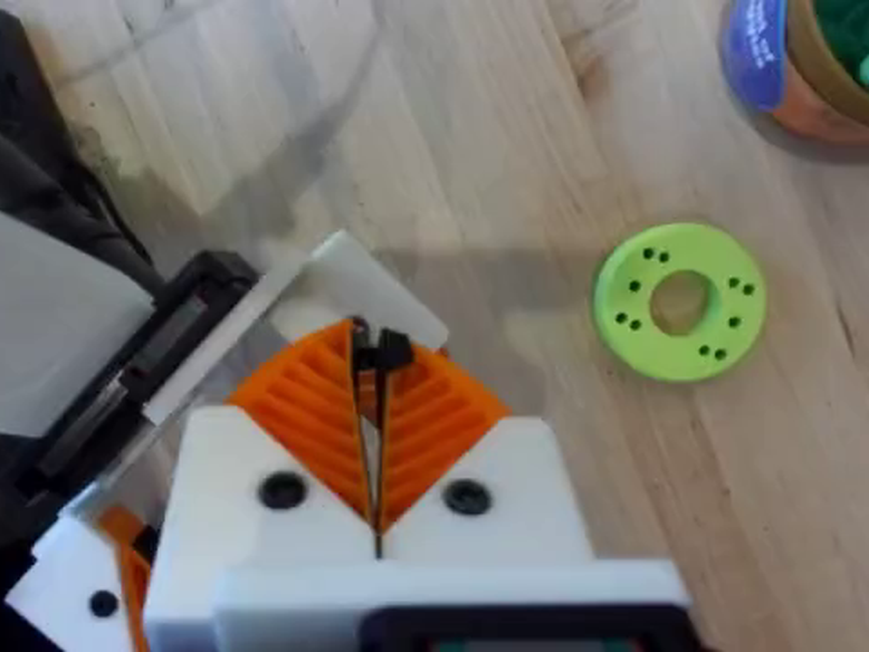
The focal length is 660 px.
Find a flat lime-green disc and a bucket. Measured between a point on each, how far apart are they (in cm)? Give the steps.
Flat lime-green disc: at (679, 297), depth ≈ 38.0 cm
Bucket: at (833, 82), depth ≈ 27.9 cm
Offset across the image ≈ 9.0 cm
Depth offset = 38.0 - 27.9 = 10.1 cm
Straight-line distance = √(offset across the image² + depth offset²) = √(9.0² + 10.1²) = 13.5 cm
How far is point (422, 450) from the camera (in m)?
0.14
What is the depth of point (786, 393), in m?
0.38
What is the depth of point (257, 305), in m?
0.20
